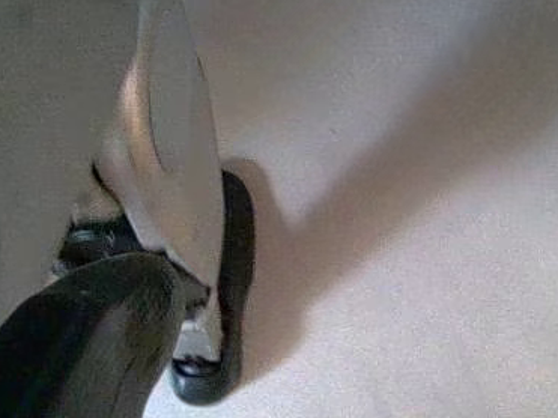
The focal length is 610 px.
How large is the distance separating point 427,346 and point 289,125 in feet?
0.782

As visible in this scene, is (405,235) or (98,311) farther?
(405,235)

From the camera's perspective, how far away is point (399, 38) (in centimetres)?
53.3

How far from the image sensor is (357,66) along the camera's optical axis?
1.764ft

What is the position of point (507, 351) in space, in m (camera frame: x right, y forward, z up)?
(0.213, 0.543, -0.132)

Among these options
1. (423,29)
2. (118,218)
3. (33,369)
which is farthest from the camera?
(423,29)

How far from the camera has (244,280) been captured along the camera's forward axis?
0.544 meters

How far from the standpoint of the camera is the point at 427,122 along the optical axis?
0.536 m

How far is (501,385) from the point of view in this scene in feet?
1.787

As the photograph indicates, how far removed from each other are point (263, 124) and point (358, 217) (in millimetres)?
118

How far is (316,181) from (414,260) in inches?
4.51

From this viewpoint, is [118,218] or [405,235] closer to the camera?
[118,218]

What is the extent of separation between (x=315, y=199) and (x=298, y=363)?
150 millimetres

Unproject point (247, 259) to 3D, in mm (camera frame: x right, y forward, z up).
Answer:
(-27, 546, -45)

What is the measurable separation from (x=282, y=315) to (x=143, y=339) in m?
0.478

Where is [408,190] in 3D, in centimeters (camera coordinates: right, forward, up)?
(11.7, 54.2, 1.7)

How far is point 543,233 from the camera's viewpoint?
0.536 metres

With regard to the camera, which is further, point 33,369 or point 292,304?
point 292,304

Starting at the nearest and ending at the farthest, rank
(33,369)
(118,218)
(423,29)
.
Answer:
(33,369), (118,218), (423,29)

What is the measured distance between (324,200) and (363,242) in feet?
0.171

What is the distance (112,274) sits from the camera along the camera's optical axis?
8.8 cm

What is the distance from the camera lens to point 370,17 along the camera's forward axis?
534 mm

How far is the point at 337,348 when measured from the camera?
554 millimetres
